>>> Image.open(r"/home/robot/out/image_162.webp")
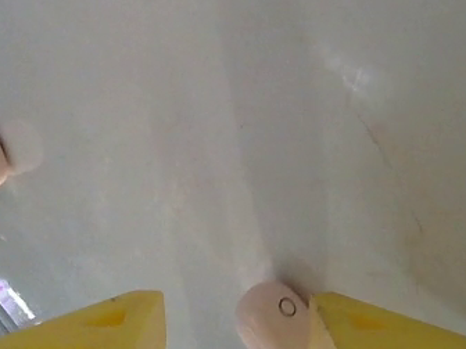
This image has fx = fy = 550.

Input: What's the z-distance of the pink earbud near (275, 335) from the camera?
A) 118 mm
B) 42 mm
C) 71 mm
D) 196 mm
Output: A)
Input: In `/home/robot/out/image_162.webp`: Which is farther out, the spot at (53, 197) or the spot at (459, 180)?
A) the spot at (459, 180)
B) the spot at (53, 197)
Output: B)
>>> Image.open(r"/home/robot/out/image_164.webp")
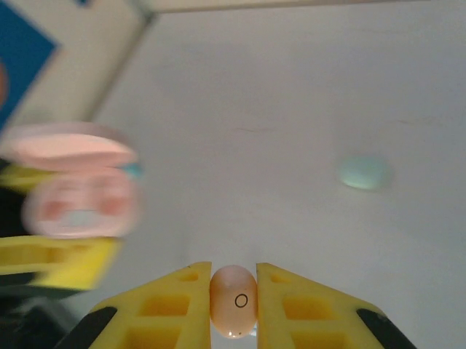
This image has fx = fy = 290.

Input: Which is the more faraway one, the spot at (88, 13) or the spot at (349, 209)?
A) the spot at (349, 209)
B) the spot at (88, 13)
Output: B)
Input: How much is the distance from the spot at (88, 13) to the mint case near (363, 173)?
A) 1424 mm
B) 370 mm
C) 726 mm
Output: C)
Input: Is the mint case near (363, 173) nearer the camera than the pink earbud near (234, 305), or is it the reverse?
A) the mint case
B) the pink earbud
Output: B)
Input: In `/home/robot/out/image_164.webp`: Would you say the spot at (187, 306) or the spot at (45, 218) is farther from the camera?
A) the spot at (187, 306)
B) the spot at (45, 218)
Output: B)
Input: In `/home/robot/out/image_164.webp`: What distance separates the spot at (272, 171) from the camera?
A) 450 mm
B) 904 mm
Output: A)
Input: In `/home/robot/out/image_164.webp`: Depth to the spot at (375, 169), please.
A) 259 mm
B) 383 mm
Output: B)
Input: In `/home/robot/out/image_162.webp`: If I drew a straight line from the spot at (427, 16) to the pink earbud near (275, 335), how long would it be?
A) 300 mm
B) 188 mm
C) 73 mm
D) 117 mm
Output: C)
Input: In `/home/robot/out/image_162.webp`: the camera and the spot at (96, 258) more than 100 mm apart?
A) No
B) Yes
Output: B)
